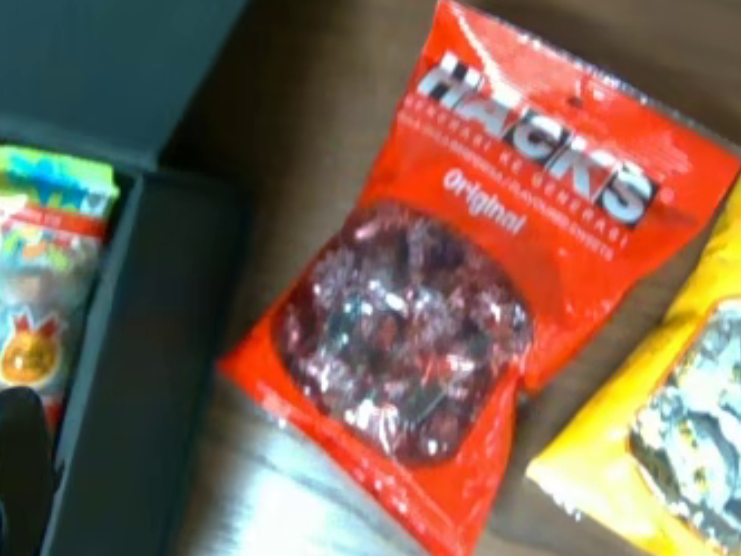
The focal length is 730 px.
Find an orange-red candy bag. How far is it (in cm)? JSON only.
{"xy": [547, 181], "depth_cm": 24.0}
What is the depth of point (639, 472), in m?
0.23
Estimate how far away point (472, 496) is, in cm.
23.6
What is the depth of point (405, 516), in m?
0.24
